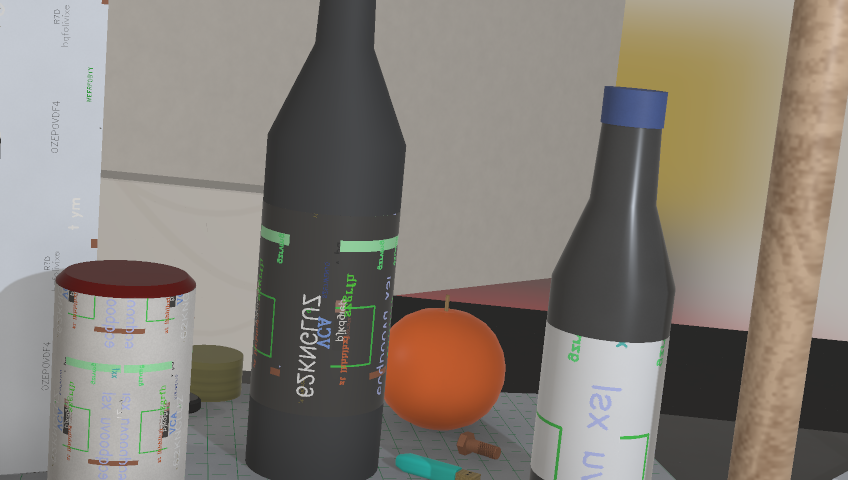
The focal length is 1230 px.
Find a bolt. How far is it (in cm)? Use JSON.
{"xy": [476, 446], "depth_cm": 73.3}
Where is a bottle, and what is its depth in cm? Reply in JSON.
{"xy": [609, 310], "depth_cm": 57.0}
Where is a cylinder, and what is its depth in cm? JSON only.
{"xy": [216, 373], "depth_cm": 79.2}
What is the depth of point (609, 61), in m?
5.905
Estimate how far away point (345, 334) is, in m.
0.655
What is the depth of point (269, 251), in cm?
66.0
